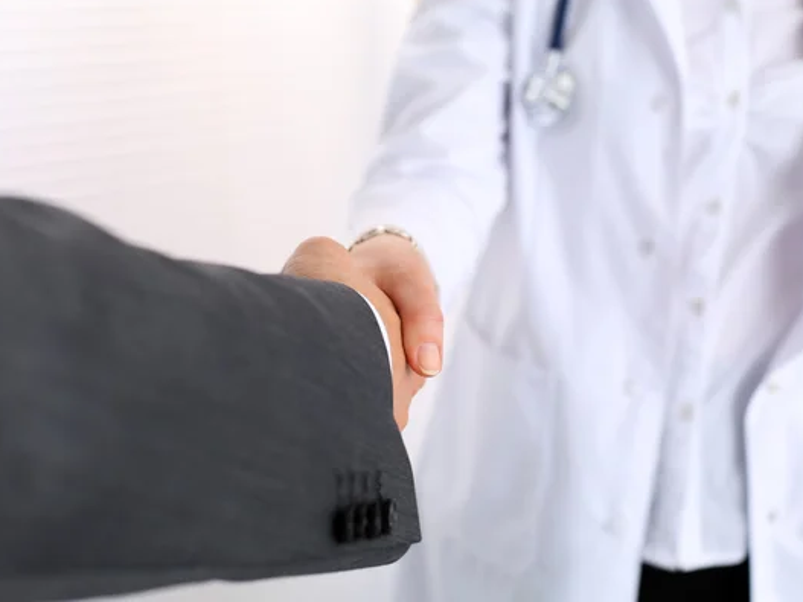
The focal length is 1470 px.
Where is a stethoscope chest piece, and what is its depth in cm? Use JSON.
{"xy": [549, 92], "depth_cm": 125.0}
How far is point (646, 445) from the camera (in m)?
1.260
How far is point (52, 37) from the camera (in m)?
1.581
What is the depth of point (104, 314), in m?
0.685
